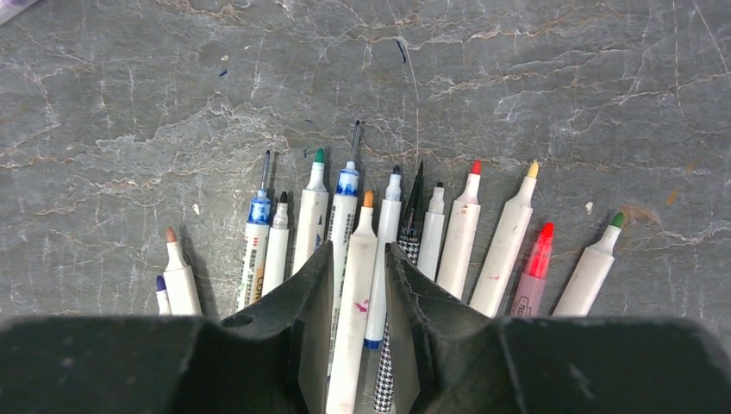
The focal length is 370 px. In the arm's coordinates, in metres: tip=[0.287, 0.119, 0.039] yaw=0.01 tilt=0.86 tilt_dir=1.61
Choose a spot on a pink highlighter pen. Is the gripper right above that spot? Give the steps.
Pink highlighter pen: pixel (531, 284)
Where the gripper would land: (362, 243)
Offset right in the image ≈ 0.078 m
Offset up in the image ≈ -0.019 m
Image right, in the arm's axes = (cos(yaw), sin(yaw)) = (cos(0.01), sin(0.01)) = (1.000, 0.010)
Image up, in the arm's axes = (-sin(yaw), cos(yaw)) = (-0.010, 1.000)
Move = offset right × image right + offset up × image up = 0.078 × (1.000, 0.010) + (-0.019) × (-0.010, 1.000) = (0.078, -0.018) m
New position = tip + move = (0.287, 0.119) + (0.078, -0.018) = (0.365, 0.101) m
Distance to move = √(0.078² + (-0.018)²) = 0.080 m
Lined up (within 0.02 m)? 0.080 ≥ 0.02, so no
